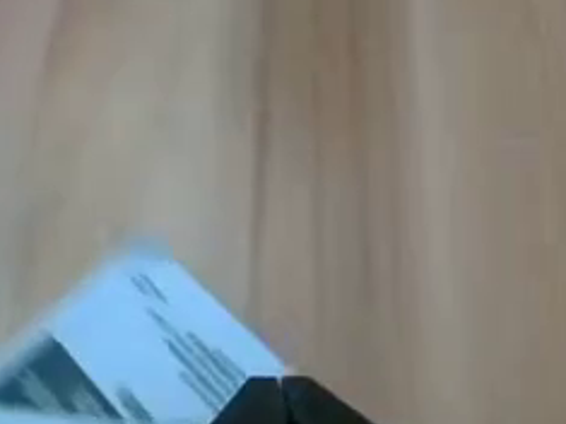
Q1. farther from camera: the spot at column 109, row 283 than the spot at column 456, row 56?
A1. No.

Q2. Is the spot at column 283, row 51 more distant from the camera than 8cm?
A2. Yes.

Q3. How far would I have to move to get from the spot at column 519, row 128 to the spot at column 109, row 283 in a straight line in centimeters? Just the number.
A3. 8.7

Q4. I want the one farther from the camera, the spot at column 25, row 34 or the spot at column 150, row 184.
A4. spot at column 25, row 34

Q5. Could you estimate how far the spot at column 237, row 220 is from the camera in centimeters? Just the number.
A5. 15.7

